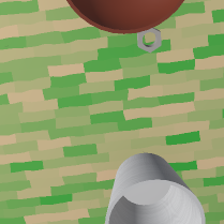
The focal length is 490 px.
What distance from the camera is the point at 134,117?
1.490 ft

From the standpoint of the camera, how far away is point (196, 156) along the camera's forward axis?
46.8cm

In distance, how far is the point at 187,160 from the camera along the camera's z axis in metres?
0.47

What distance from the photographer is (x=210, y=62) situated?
44.2cm
